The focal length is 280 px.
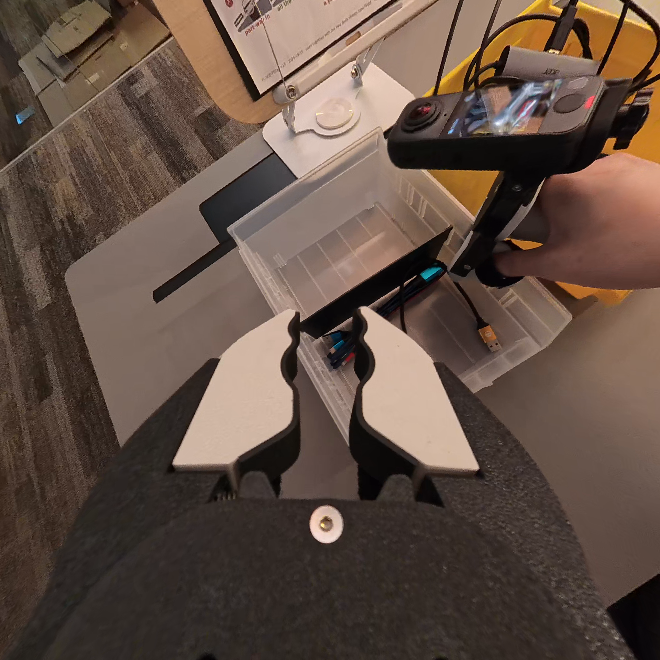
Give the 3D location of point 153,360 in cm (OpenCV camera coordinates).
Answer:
(-26.5, 4.5, 41.5)

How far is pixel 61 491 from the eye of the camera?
1.21 metres

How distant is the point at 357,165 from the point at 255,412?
352mm

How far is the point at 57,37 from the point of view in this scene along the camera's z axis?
6.903 ft

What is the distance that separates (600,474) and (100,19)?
359.8 centimetres

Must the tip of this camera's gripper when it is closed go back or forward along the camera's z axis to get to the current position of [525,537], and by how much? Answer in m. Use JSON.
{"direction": "back", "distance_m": 0.093}

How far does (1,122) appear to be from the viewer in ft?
6.94

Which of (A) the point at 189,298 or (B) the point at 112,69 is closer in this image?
(A) the point at 189,298

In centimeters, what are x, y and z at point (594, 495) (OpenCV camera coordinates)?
(26.1, 16.3, 27.3)

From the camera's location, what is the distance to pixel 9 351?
147.9cm

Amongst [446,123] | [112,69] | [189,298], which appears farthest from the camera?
[112,69]

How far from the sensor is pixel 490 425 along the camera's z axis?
7.3 cm

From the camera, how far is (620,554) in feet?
0.85

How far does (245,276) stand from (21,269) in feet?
6.86

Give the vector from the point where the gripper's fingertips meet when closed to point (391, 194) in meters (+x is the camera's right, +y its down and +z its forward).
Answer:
(0.083, -0.173, 0.226)

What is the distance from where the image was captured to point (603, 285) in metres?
0.19

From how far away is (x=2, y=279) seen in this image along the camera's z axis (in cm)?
163.6

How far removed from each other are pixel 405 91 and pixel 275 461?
1.894 ft

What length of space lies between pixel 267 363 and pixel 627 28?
1.644 ft

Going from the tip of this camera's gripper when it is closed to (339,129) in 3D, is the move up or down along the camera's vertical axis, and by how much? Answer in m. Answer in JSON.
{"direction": "up", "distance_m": 0.317}

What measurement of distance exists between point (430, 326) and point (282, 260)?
22.5cm

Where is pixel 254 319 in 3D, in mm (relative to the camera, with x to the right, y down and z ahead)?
(-109, -16, 399)

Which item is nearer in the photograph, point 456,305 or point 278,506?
point 278,506

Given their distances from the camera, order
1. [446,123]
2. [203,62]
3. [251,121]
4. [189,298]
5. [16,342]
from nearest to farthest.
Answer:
[446,123] → [203,62] → [251,121] → [189,298] → [16,342]

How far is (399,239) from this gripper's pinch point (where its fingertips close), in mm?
289

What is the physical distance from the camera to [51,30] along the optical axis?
7.096 feet
